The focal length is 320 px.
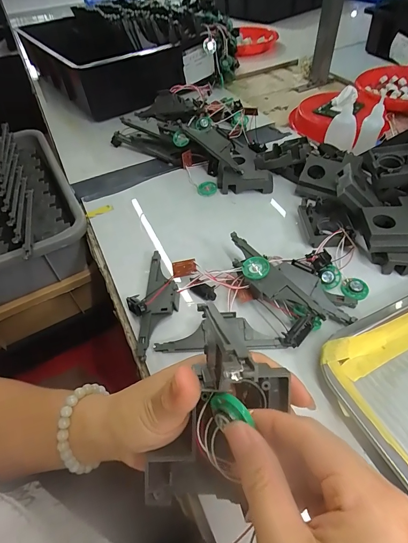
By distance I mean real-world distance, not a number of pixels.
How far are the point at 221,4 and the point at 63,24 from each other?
0.812 metres

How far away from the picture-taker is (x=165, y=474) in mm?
182

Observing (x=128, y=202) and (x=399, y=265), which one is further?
(x=128, y=202)

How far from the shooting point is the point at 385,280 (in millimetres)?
369

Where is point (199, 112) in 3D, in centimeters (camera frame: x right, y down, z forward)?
(-0.7, -26.0, 52.1)

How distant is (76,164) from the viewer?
0.836 m

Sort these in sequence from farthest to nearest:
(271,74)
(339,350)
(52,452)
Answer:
(271,74)
(339,350)
(52,452)

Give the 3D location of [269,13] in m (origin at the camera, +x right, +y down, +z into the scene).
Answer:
(0.230, -0.915, 1.130)

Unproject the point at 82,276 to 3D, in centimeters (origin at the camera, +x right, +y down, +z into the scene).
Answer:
(-18.6, 0.7, 48.9)

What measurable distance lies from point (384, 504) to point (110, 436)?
149 mm

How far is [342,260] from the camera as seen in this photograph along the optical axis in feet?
1.257

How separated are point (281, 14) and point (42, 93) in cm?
92.6

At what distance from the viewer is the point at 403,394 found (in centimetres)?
28.2

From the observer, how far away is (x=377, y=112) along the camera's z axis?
49.4cm

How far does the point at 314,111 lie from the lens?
614 mm

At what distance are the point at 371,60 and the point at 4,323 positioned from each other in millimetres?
1074

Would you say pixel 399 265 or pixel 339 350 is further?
pixel 399 265

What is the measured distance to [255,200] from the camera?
48.2 centimetres

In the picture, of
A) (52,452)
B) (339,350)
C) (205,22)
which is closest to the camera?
(52,452)

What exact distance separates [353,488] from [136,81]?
30.13 inches

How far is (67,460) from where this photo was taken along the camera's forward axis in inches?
8.71

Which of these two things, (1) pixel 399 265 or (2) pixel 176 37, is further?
(2) pixel 176 37

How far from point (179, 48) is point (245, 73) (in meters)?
0.248
